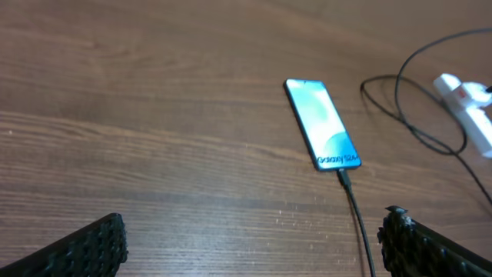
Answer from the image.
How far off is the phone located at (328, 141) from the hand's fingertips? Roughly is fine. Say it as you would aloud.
Two hundred eighty-one millimetres.
